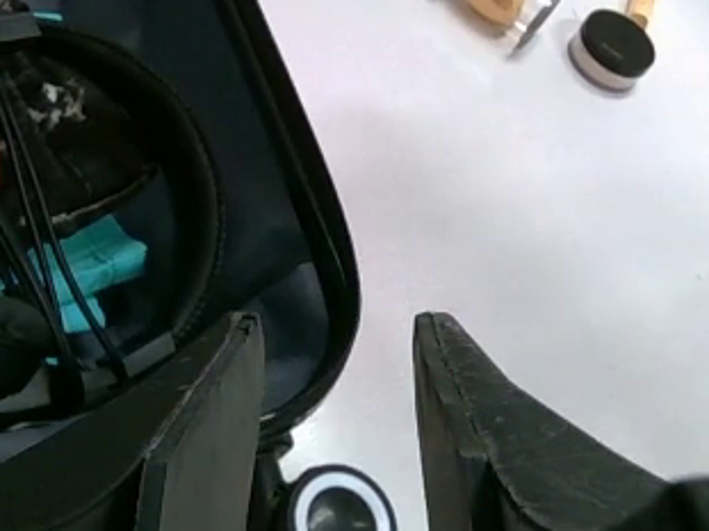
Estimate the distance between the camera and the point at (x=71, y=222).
approx. 39.3 centimetres
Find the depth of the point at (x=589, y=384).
approx. 53.2 centimetres
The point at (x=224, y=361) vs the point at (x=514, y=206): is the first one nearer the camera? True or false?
true
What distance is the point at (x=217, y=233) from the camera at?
approx. 40.3 centimetres
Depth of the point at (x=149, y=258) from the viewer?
approx. 42.6 centimetres
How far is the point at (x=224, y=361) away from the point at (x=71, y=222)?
approx. 29.5 centimetres
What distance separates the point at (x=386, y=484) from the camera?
approx. 45.4 centimetres
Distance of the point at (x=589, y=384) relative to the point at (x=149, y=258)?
approx. 27.1 centimetres
